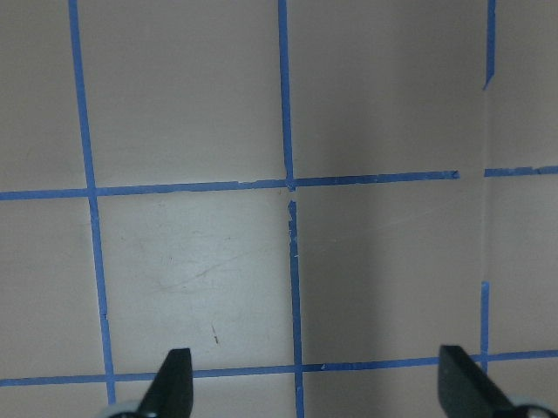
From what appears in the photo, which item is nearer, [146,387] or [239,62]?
[239,62]

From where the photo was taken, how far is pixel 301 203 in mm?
491

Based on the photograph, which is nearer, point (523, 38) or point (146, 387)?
point (523, 38)

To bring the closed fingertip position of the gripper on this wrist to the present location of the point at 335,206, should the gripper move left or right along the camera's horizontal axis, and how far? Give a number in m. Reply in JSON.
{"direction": "right", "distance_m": 0.053}

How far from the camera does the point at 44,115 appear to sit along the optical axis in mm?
471

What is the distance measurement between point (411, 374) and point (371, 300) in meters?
0.11

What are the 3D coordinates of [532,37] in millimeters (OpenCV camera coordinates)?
(294, -203, 471)

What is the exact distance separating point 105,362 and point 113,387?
0.03m

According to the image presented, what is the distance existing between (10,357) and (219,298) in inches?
10.81

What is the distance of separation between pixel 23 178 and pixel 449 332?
557 millimetres

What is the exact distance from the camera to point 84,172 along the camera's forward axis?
481mm

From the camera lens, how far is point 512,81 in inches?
18.79

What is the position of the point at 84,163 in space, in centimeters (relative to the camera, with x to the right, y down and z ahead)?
(-23.4, -5.6, 47.9)

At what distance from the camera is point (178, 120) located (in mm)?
475

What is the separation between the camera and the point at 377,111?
478mm

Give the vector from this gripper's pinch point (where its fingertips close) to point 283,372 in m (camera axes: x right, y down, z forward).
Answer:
(-0.009, 0.150, 0.357)

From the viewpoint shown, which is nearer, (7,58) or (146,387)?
(7,58)

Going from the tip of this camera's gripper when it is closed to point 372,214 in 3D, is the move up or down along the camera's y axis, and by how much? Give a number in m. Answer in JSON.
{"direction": "up", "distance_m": 0.053}

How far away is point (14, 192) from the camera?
482mm

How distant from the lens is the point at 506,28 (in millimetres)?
469

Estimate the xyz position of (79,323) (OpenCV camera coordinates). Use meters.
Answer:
(-0.251, 0.141, 0.504)

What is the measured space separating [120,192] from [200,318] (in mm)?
183

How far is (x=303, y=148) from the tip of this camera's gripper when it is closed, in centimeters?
34.8

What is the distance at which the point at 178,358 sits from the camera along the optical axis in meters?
0.14

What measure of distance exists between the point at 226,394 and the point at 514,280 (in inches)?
15.50
